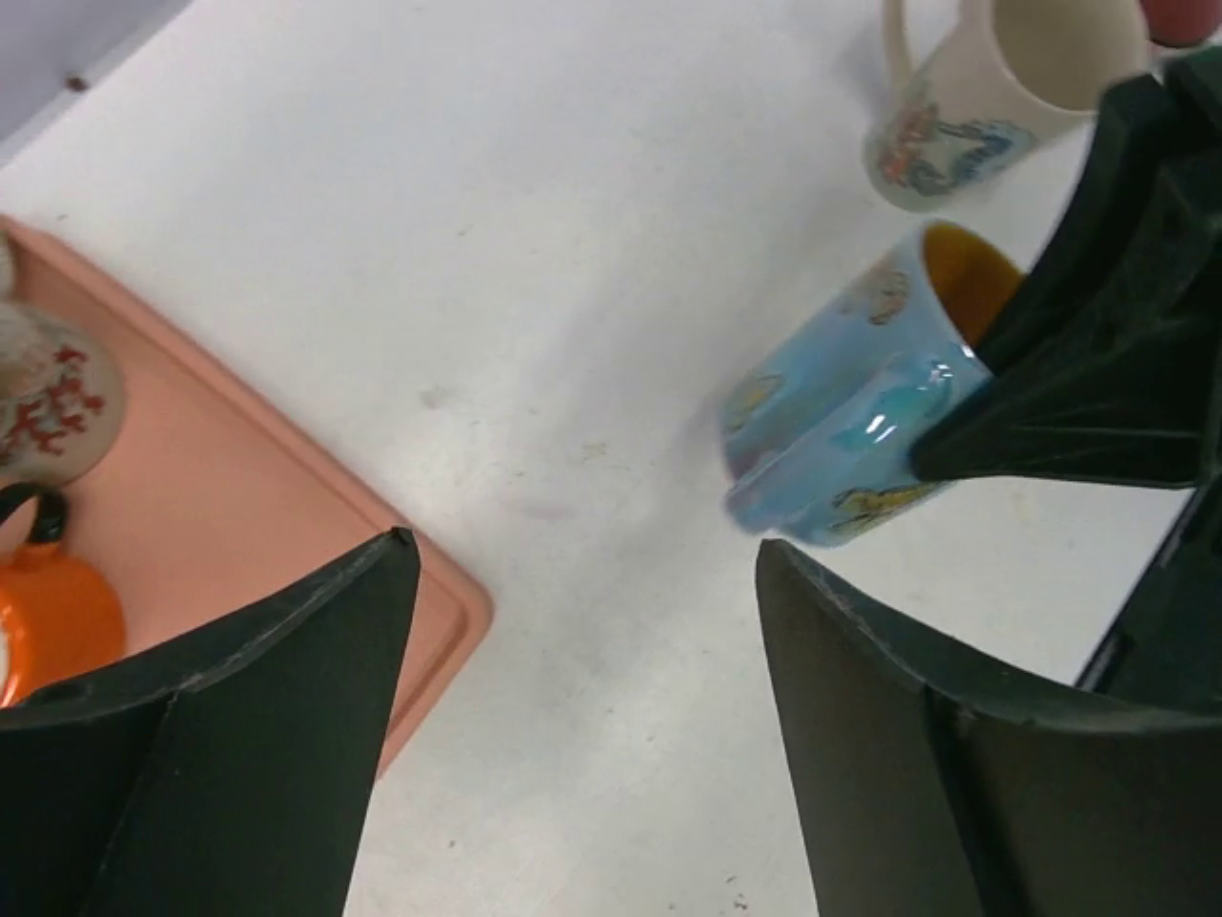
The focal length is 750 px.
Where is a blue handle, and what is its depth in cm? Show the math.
Position in the image: (905, 392)
Edge pixels: (742, 525), (944, 365)
Span in pixels = √((944 − 742)² + (525 − 365)²) = 258 px
True span ≈ 8.0 cm
Depth = focal length × true span / span in pixels = 750 × 8.0 / 258 = 23.3 cm
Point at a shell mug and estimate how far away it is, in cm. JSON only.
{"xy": [821, 428], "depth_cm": 23.2}
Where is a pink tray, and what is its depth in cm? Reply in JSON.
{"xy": [214, 505], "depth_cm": 39.7}
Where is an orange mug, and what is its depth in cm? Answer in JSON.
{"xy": [62, 616], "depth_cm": 33.0}
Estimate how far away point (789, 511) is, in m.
0.246
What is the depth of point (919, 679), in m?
0.079
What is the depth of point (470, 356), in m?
0.443
